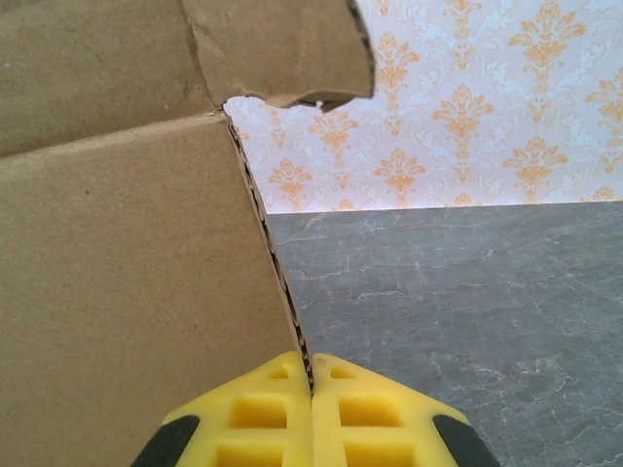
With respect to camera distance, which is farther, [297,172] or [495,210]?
[297,172]

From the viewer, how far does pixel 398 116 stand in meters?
0.42

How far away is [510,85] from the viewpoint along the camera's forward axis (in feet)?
1.24

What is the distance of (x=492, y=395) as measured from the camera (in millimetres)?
234

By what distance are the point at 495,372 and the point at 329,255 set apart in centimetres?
19.4

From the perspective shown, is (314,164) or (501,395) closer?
(501,395)

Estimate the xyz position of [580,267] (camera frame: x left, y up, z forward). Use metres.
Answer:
(-0.219, -0.030, 0.311)

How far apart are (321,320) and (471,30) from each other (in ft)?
1.00

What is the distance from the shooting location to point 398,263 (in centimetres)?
36.4

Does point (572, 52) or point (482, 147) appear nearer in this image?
point (572, 52)

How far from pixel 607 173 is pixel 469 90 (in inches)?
6.66

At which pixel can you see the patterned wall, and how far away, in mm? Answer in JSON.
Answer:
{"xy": [486, 98], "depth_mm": 389}

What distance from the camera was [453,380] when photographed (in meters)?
0.25

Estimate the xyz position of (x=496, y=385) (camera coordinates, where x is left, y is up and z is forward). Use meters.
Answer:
(-0.115, -0.098, 0.238)

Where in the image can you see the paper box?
(127, 283)

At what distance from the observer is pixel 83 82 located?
3.10 inches

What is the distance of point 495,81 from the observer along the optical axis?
0.38 meters

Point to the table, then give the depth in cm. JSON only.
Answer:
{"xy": [467, 291], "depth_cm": 31.4}

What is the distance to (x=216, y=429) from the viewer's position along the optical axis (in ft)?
0.20

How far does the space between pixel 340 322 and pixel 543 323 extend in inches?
5.90
